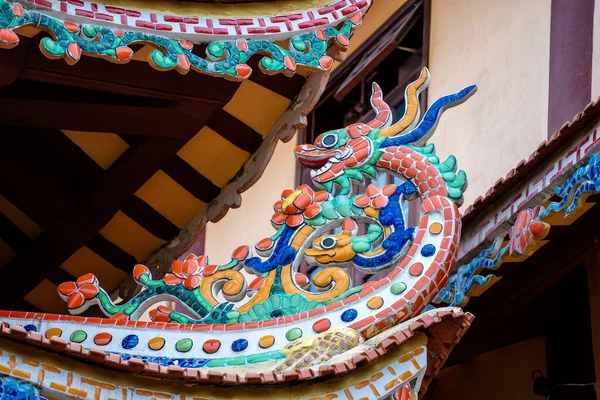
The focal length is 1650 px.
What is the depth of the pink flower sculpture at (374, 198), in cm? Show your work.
Opposite edges: (352, 203), (396, 186)
Physical span ≈ 18.8 cm
Apparent span = √((396 − 352)² + (203 − 186)²) = 47 px
Depth = focal length × physical span ÷ apparent span = 1650 × 18.8 ÷ 47 = 660.0 cm
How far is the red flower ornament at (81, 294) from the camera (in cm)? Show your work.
Opposite edges: (60, 296), (98, 281)
Physical span ≈ 15.9 cm
Apparent span = √((98 − 60)² + (296 − 281)²) = 41 px
Depth = focal length × physical span ÷ apparent span = 1650 × 15.9 ÷ 41 = 639.9 cm
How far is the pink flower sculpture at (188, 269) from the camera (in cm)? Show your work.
Opposite edges: (162, 280), (207, 256)
Physical span ≈ 19.8 cm
Apparent span = √((207 − 162)² + (280 − 256)²) = 51 px
Depth = focal length × physical span ÷ apparent span = 1650 × 19.8 ÷ 51 = 640.6 cm
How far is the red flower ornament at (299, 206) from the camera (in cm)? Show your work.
Opposite edges: (274, 213), (328, 197)
Physical span ≈ 23.2 cm
Apparent span = √((328 − 274)² + (213 − 197)²) = 56 px
Depth = focal length × physical span ÷ apparent span = 1650 × 23.2 ÷ 56 = 683.6 cm
